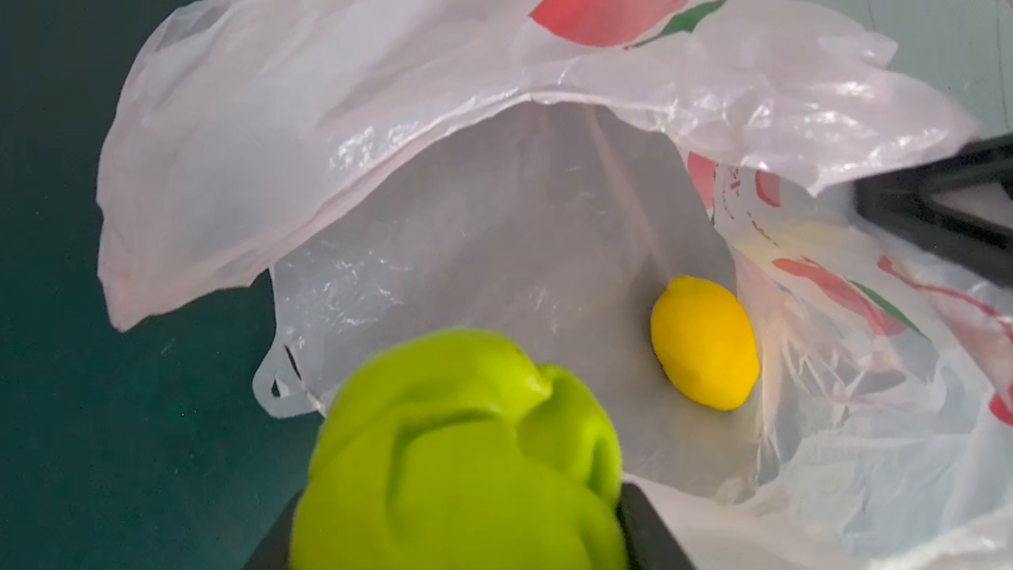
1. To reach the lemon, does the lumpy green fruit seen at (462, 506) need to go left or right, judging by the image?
right
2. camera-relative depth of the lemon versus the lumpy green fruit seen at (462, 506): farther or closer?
farther
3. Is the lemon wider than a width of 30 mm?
yes
